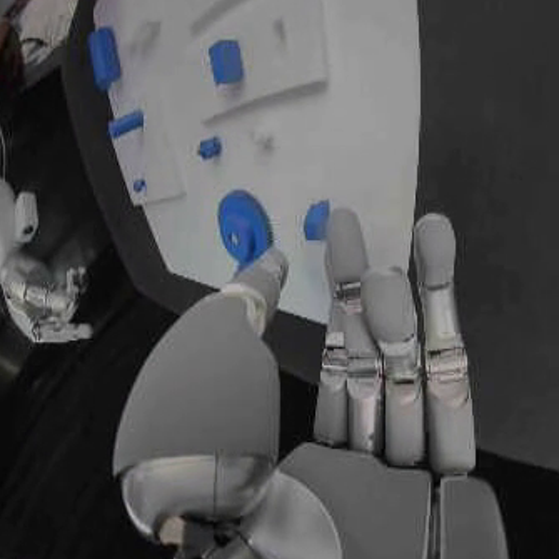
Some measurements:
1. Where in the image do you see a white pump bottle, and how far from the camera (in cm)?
White pump bottle not found
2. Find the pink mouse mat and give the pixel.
Not in frame
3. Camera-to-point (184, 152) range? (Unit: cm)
21.5 centimeters
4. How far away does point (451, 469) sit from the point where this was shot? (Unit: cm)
5.3 centimeters
